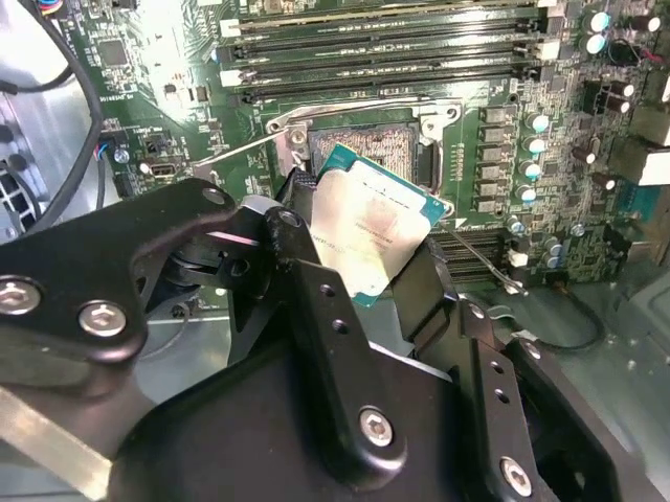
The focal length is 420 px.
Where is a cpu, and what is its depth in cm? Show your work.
Pixel: (363, 231)
Edges: (312, 200), (410, 256)
Size in the image = sqrt((410 - 312)^2 + (256 - 200)^2) = 113 px
Actual size ≈ 4.2 cm
Depth = focal length * actual size / size in the image = 420 * 4.2 / 113 = 15.6 cm
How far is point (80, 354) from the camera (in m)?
0.057
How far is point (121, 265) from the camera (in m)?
0.074
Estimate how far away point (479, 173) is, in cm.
23.2
